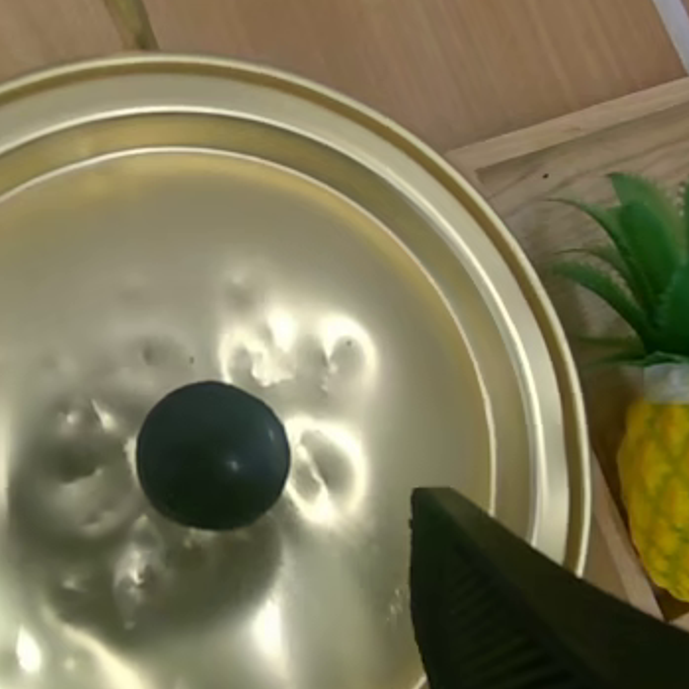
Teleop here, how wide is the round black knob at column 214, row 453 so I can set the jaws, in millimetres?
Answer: 27mm.
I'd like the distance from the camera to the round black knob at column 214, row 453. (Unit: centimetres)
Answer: 12.7cm.
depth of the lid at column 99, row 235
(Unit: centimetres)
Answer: 16.0cm.
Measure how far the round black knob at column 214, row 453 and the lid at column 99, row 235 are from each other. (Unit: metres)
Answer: 0.058m.
